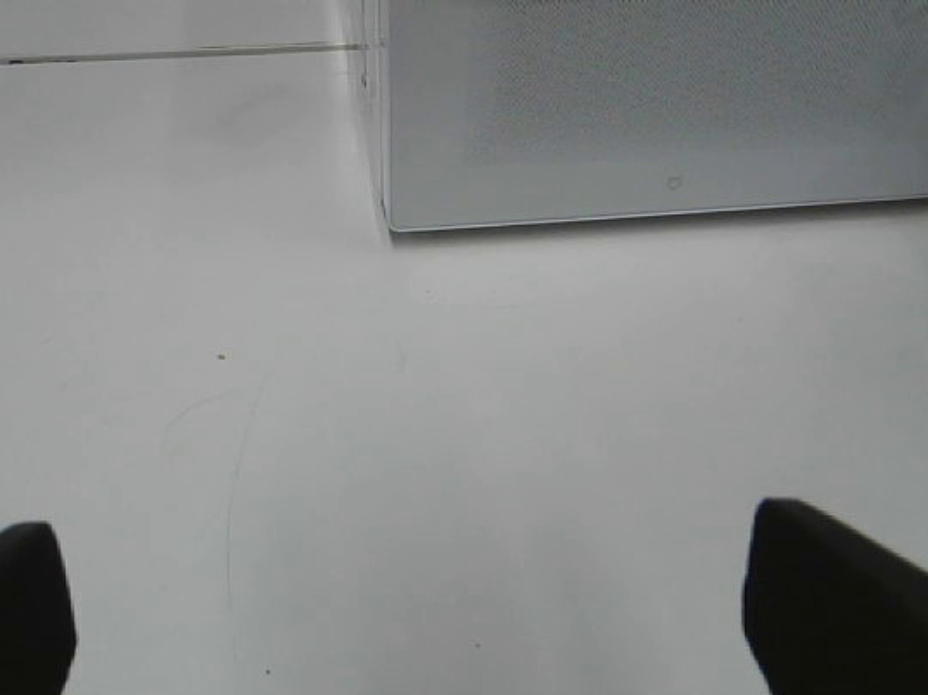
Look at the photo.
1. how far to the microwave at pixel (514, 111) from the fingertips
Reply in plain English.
Distance from the claw tips to the microwave at pixel (514, 111) is estimated at 392 millimeters.
